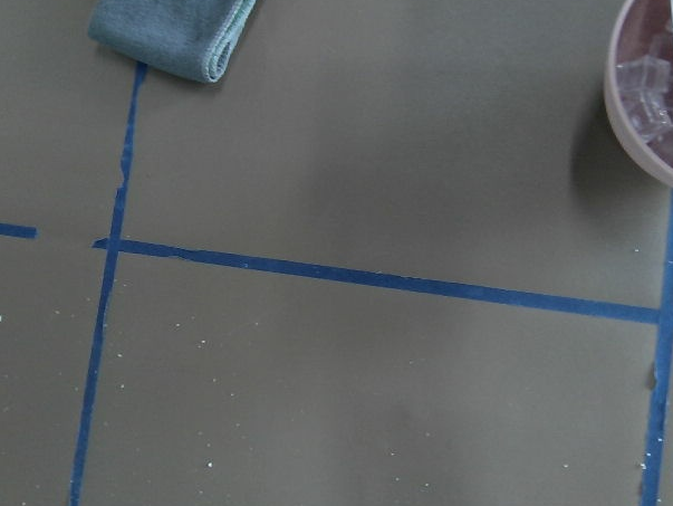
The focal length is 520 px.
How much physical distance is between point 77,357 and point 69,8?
0.292 meters

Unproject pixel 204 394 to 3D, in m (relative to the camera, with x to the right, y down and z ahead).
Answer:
(-0.099, 0.106, 0.387)

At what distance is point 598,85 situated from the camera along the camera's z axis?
0.346 m

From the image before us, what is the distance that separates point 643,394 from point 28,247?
471mm

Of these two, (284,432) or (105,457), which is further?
(105,457)

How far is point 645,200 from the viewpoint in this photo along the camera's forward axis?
0.335m

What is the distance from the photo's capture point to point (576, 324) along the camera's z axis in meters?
0.339

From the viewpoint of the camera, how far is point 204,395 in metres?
0.387

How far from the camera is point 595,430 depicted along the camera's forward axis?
0.332 metres

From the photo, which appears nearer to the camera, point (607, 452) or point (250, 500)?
point (607, 452)

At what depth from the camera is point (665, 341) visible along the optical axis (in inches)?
12.89

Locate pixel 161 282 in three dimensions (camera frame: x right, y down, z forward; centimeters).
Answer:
(-13.6, 2.2, 40.1)

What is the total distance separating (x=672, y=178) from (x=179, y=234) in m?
0.328

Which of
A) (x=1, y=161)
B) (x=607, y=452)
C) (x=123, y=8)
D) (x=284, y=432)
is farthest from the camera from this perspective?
(x=1, y=161)

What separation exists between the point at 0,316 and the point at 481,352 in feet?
1.263

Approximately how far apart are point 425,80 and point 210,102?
0.544 ft

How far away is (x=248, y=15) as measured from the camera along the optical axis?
393mm

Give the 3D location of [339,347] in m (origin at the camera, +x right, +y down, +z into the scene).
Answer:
(0.002, 0.068, 0.369)

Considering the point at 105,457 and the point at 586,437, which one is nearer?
the point at 586,437

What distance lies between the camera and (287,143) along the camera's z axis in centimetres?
38.8

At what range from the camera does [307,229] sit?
1.247ft

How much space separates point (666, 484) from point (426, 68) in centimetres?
31.6

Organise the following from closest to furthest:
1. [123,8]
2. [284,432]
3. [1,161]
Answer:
[284,432], [123,8], [1,161]
